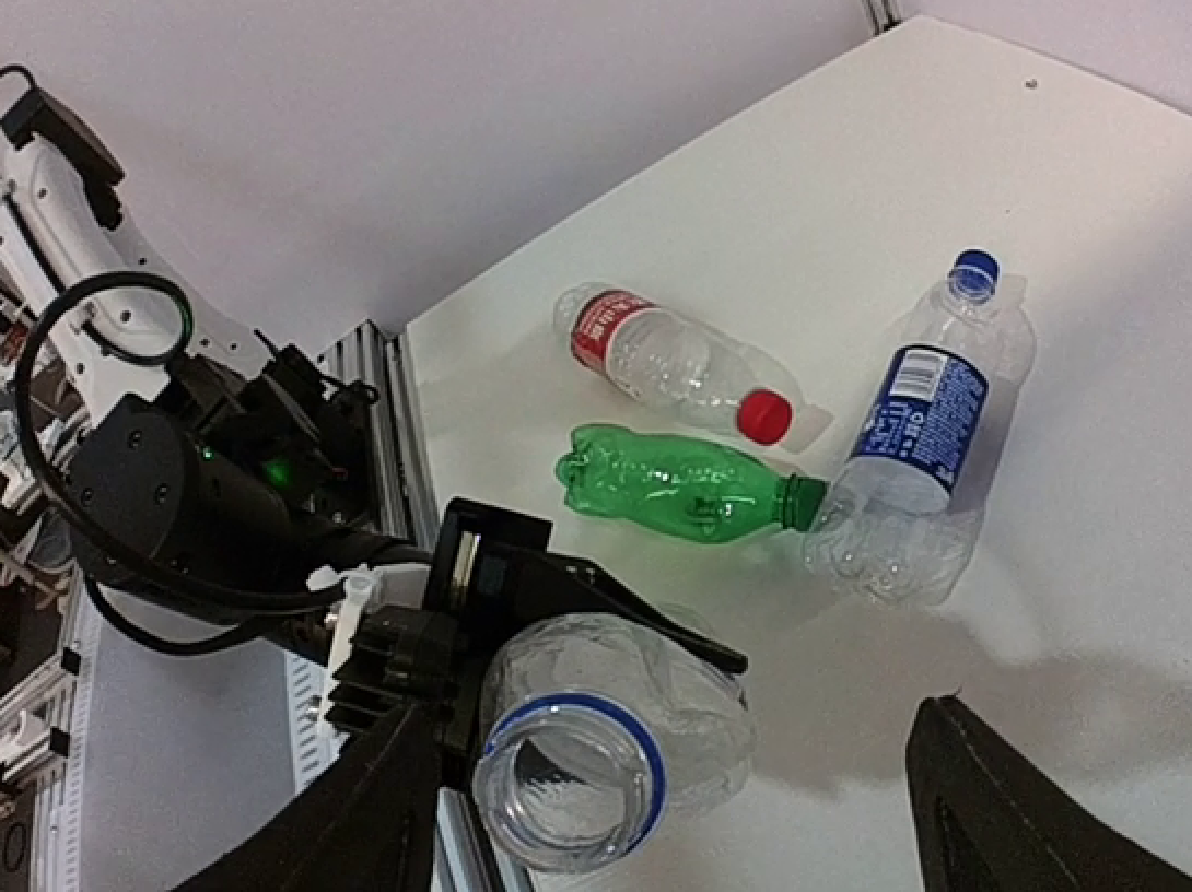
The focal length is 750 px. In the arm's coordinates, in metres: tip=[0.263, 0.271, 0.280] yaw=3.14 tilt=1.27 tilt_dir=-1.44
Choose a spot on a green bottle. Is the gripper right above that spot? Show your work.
Green bottle: at (692, 488)
Spot straight below the gripper: (919, 881)
Error right in the picture ≈ -0.082 m
Error up in the picture ≈ 0.224 m
Picture right, in the arm's axes = (cos(yaw), sin(yaw)) = (cos(3.14), sin(3.14)) = (-1.000, 0.002)
Picture up, in the arm's axes = (-sin(yaw), cos(yaw)) = (-0.002, -1.000)
Move = error right × picture right + error up × picture up = -0.082 × (-1.000, 0.002) + 0.224 × (-0.002, -1.000) = (0.082, -0.224) m
Target = tip + move = (0.263, 0.271) + (0.082, -0.224) = (0.345, 0.047) m
Distance to move = √(0.082² + (-0.224)²) = 0.239 m
Lined up (within 0.02 m)? 0.239 ≥ 0.02, so no
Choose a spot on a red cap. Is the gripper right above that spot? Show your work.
Red cap: at (764, 412)
Spot straight below the gripper: (919, 881)
Error right in the picture ≈ -0.035 m
Error up in the picture ≈ 0.265 m
Picture right, in the arm's axes = (cos(yaw), sin(yaw)) = (cos(3.14), sin(3.14)) = (-1.000, 0.002)
Picture up, in the arm's axes = (-sin(yaw), cos(yaw)) = (-0.002, -1.000)
Move = error right × picture right + error up × picture up = -0.035 × (-1.000, 0.002) + 0.265 × (-0.002, -1.000) = (0.034, -0.265) m
Target = tip + move = (0.263, 0.271) + (0.034, -0.265) = (0.297, 0.006) m
Distance to move = √(0.034² + (-0.265)²) = 0.267 m
Lined up (within 0.02 m)? 0.267 ≥ 0.02, so no
